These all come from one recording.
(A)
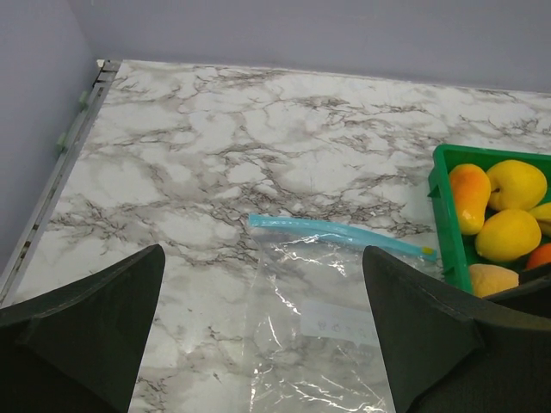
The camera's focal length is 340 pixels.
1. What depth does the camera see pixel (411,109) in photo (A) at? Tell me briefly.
62.0 centimetres from the camera.
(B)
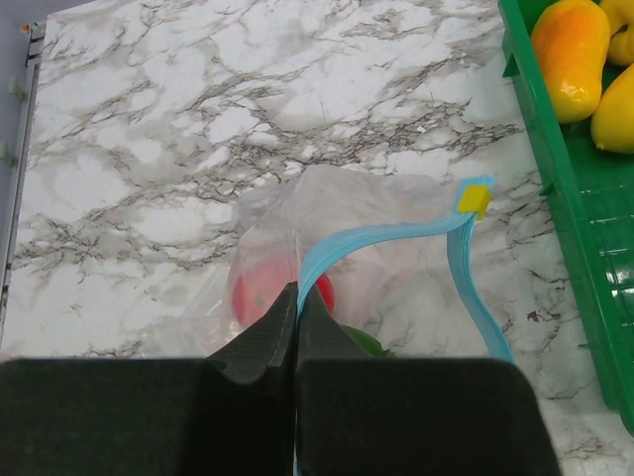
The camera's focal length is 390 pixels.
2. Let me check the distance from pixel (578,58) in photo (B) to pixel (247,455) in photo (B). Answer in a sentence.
I get 37.7 centimetres.
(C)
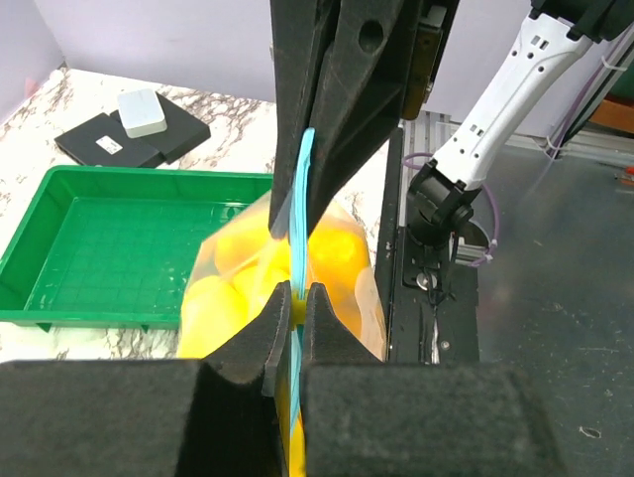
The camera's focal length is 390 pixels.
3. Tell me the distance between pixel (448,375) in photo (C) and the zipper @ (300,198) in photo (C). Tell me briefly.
approx 11.7 centimetres
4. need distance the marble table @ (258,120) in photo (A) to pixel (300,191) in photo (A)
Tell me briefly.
About 16.0 centimetres.
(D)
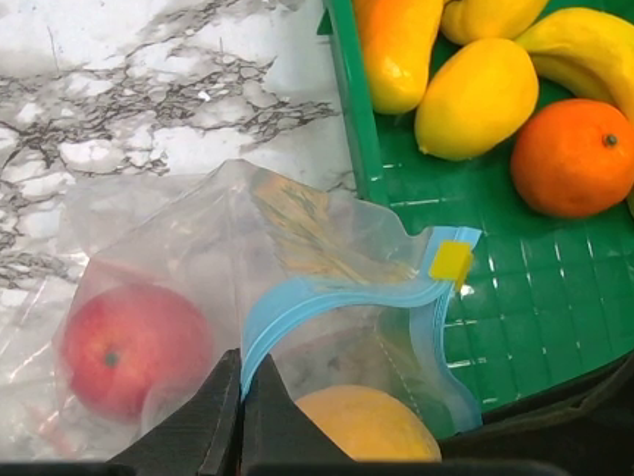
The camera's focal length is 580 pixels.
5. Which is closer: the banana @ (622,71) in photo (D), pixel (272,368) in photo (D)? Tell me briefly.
Should be pixel (272,368) in photo (D).
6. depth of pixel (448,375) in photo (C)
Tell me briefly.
Roughly 3.2 centimetres.
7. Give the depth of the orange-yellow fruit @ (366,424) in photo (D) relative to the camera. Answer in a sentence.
That's 20.6 centimetres.
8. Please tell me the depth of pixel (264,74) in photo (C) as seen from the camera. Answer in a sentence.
The depth is 78.9 centimetres.
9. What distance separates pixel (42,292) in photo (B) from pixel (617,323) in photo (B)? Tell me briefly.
Looks like 51.3 centimetres.
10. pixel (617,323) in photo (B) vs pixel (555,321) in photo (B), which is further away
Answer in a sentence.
Pixel (555,321) in photo (B) is deeper.
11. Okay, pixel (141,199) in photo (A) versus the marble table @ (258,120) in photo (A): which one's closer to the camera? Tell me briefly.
Pixel (141,199) in photo (A), I think.
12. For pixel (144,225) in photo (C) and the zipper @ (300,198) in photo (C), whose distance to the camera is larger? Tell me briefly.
Farther: pixel (144,225) in photo (C)
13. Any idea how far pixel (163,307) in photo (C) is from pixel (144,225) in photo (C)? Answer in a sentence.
I'd say 14.8 centimetres.
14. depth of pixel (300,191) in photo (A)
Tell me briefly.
Close to 51.5 centimetres.
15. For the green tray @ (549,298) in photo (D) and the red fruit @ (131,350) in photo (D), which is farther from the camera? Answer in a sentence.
The green tray is deeper.
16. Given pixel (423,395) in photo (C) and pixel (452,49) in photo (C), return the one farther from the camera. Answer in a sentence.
Pixel (452,49) in photo (C) sits farther back.
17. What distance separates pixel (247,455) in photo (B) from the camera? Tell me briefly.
5.5 centimetres, roughly.
